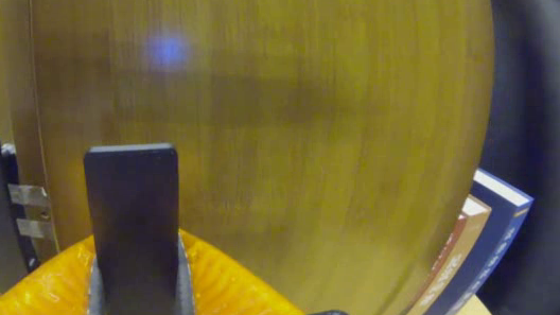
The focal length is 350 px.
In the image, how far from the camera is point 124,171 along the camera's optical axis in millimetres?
108

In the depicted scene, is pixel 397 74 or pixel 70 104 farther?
pixel 397 74

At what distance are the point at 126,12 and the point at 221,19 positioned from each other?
4.4cm

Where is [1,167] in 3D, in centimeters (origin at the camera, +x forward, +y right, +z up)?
(12.4, -13.1, -1.1)

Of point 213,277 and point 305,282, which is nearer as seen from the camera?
point 213,277

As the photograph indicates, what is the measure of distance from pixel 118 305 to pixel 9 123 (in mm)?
123

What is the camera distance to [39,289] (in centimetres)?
8.5

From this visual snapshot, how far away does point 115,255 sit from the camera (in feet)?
0.37

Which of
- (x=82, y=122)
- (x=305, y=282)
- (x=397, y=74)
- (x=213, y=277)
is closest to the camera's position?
(x=213, y=277)

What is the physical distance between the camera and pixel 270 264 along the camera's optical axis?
20.8cm

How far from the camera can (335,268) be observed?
0.23 meters

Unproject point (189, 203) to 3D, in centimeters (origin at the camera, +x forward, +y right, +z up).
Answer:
(17.2, -4.6, -2.7)

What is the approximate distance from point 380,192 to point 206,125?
121mm

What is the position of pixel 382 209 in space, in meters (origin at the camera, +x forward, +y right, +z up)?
(0.217, 0.070, -0.039)

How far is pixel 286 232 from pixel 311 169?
0.05 meters

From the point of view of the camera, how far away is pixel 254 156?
6.79 inches

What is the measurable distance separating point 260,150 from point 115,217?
83mm

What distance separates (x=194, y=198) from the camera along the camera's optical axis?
0.17 meters

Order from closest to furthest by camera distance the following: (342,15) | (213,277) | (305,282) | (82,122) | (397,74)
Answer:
1. (213,277)
2. (82,122)
3. (342,15)
4. (397,74)
5. (305,282)

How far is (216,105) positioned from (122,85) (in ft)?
0.15

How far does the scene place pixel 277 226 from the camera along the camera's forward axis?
0.20 metres

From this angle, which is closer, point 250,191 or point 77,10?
point 77,10

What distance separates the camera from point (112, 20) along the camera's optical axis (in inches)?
4.91
